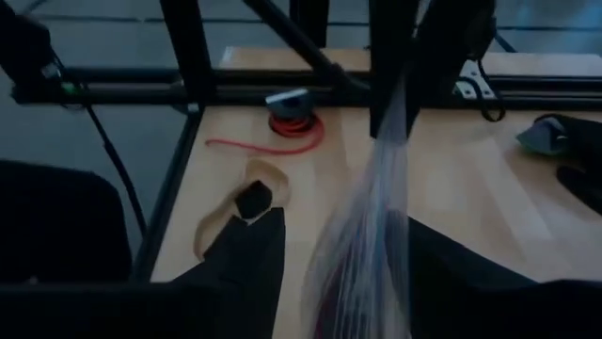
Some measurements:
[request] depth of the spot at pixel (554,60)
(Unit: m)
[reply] 0.57 m
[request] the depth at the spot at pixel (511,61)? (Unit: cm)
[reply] 56 cm
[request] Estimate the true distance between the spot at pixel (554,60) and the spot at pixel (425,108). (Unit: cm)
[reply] 32 cm
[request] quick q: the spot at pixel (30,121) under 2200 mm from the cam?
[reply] Yes
